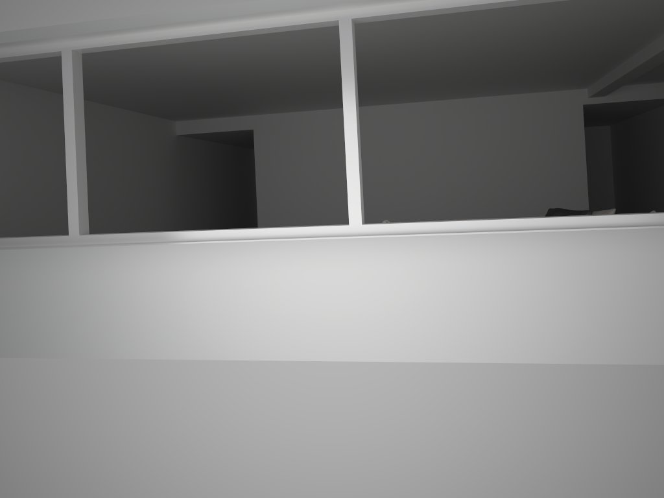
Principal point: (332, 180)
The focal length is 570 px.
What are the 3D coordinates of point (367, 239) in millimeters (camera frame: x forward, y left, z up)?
(3808, -240, -394)

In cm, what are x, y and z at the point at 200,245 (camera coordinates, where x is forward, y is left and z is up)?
(405, 93, -46)

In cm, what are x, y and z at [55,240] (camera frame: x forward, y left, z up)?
(393, 190, -42)

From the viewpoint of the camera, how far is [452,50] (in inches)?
225

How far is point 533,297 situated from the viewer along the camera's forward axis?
3593 millimetres

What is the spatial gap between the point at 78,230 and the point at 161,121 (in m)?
5.76

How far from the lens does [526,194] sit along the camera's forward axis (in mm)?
8725

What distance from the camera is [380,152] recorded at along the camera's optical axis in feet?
30.1

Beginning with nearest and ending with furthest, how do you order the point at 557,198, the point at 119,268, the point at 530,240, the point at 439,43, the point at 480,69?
the point at 530,240 → the point at 119,268 → the point at 439,43 → the point at 480,69 → the point at 557,198

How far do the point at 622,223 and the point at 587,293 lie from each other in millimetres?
566

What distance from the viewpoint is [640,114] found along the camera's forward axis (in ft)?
33.6

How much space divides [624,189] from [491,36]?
7.71 m

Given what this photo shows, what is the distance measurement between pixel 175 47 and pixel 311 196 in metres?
4.69

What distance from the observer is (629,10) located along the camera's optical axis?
4.65 meters

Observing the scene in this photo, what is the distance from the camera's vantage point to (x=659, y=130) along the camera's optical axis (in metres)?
9.38

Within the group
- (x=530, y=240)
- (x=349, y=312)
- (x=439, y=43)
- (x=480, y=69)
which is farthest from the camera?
(x=480, y=69)

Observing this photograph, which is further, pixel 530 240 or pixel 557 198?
pixel 557 198

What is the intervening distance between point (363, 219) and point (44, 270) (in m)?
2.51

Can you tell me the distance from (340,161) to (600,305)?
6.10 m

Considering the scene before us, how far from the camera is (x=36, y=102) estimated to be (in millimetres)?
6554

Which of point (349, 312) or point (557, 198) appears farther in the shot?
point (557, 198)

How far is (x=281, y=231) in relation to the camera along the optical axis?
3.60 m

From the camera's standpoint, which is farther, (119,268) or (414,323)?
(119,268)
